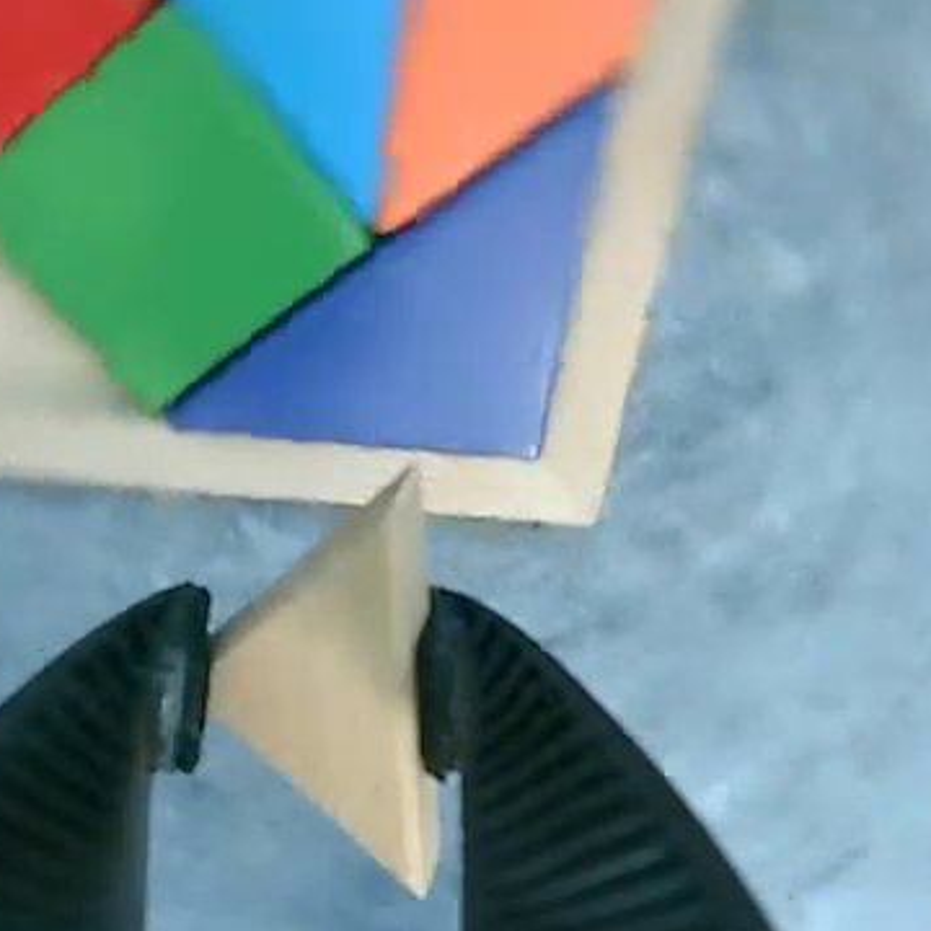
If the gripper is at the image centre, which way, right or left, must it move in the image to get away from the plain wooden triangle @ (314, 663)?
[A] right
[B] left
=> A
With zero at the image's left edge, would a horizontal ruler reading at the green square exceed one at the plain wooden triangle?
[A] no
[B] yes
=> A
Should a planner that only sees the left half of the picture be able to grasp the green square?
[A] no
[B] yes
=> B
